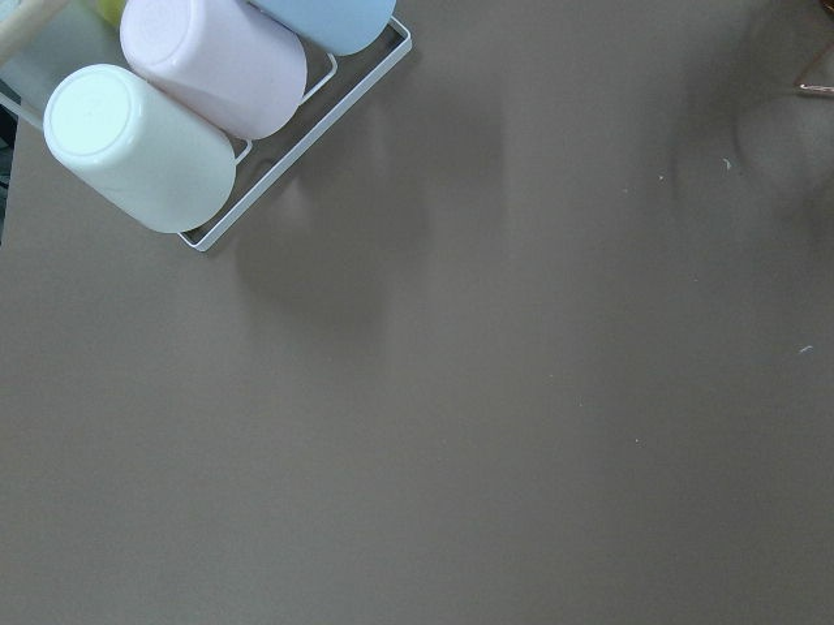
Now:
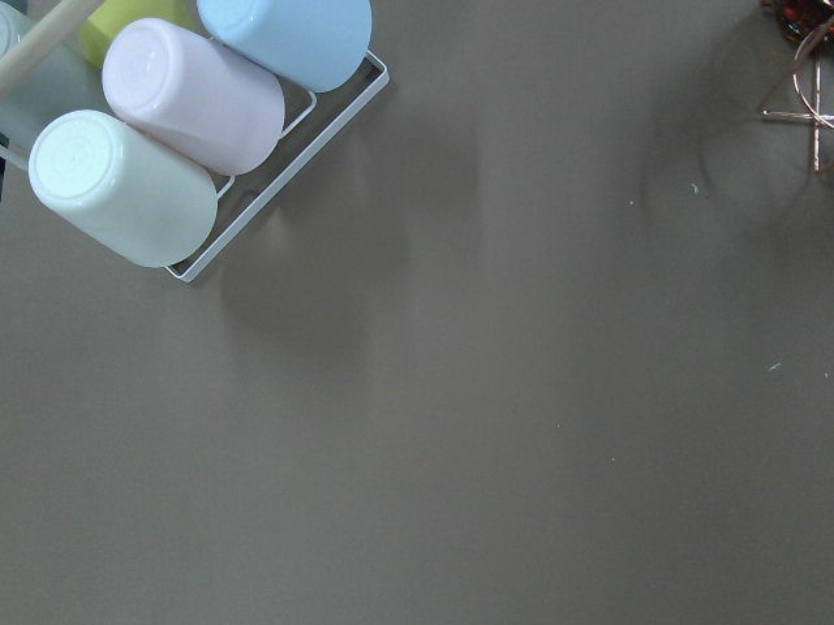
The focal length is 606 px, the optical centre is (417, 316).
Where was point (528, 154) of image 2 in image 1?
[554, 125]
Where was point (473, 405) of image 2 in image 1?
[493, 382]
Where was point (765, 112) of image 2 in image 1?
[802, 86]
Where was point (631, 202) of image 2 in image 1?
[660, 177]
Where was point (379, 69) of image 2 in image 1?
[402, 36]
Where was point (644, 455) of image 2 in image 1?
[668, 436]
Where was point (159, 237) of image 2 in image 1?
[176, 201]
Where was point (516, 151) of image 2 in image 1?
[542, 122]
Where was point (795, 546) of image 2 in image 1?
[821, 532]
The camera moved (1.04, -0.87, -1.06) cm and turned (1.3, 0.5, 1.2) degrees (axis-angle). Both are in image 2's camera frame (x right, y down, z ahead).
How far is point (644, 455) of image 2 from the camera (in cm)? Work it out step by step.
Same point in image 1: (668, 436)
Lens distortion: small
Without the rotation = (668, 436) rotated by (-1.3, -0.5, -1.2) degrees = (666, 445)
Disparity in x = 666 - 644 = 22 px
Pixels from centre = 666 - 417 = 249 px
Depth = (focal length * move right - pixels from centre * move ahead) / disparity = (606 * 1.04 - 249 * (-1.06)) / 22 = (630.24 - (-263.94)) / 22 = 894.18 / 22 = 40.6 cm
